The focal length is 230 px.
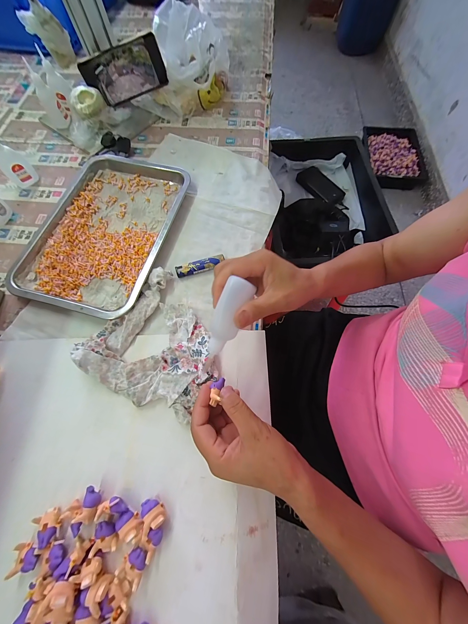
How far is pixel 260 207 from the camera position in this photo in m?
0.413

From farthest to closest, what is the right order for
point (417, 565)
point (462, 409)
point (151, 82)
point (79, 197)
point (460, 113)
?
1. point (460, 113)
2. point (151, 82)
3. point (79, 197)
4. point (417, 565)
5. point (462, 409)

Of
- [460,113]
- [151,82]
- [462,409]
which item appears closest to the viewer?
[462,409]

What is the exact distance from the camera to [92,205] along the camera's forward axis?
1.391 ft

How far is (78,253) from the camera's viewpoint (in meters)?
0.384

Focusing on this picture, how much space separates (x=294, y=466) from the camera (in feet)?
0.727

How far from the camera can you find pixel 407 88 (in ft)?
4.630

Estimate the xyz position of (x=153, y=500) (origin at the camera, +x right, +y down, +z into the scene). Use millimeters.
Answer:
(-89, 210, 256)

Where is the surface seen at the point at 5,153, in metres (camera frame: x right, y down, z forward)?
(-0.460, -0.320, 0.463)

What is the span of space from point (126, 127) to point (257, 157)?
29.7 centimetres

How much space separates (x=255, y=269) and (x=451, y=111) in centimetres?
165.5

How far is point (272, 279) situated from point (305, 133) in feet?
5.953

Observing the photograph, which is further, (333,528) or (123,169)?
(123,169)

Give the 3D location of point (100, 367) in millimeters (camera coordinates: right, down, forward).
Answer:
(-177, 74, 303)

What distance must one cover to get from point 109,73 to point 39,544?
77.1 centimetres

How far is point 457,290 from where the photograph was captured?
0.203 meters

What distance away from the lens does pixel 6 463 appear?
0.298 metres

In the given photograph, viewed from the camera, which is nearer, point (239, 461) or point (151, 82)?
point (239, 461)

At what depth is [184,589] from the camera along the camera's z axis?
9.20 inches

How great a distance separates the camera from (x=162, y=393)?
293 millimetres

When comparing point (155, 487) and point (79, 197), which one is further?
point (79, 197)

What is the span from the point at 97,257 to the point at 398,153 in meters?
1.702

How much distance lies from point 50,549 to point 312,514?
27.2 cm
